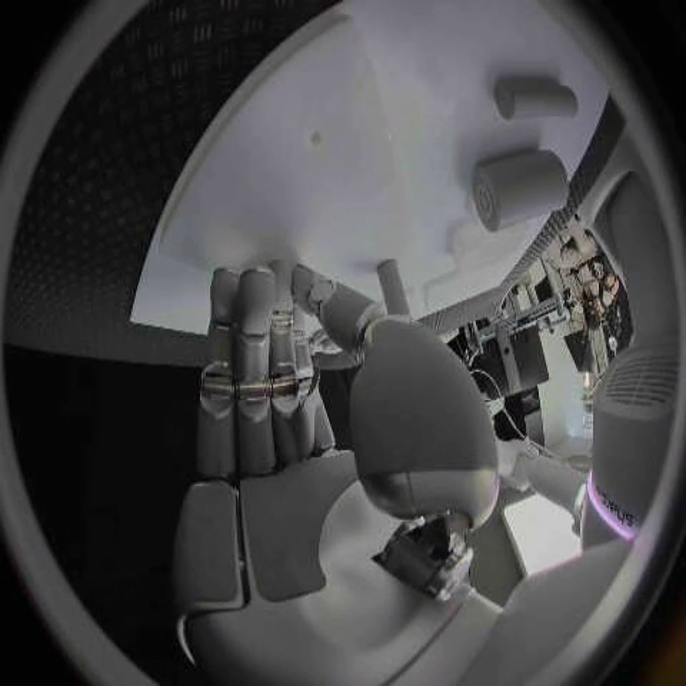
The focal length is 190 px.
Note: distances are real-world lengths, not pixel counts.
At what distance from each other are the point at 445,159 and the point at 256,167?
3.32 inches

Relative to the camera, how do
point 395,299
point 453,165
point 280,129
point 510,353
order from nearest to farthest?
point 280,129
point 453,165
point 395,299
point 510,353

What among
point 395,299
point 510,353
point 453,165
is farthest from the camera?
point 510,353

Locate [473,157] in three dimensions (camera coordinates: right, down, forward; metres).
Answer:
(0.071, -0.077, 0.068)

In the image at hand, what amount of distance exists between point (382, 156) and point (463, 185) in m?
0.062

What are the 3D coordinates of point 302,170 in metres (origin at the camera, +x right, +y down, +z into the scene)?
(-0.013, -0.050, 0.060)

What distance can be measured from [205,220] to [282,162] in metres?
0.038

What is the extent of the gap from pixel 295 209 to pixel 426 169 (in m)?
0.064

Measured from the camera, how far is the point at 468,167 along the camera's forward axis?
74mm

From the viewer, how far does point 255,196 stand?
63 mm

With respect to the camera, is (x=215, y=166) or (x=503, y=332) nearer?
(x=215, y=166)

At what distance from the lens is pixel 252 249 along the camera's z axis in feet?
0.289

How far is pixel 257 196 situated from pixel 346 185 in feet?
0.119

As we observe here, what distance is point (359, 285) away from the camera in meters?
0.155

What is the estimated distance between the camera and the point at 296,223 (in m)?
0.083

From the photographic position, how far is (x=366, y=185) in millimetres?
74

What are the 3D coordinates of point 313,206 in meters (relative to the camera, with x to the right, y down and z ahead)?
(-0.010, -0.047, 0.077)

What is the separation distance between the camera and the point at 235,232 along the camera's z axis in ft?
0.247

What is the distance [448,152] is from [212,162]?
0.098 meters

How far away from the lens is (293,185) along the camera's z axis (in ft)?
0.212

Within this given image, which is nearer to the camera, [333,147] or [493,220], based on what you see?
[333,147]

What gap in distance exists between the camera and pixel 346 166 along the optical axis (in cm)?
6.3
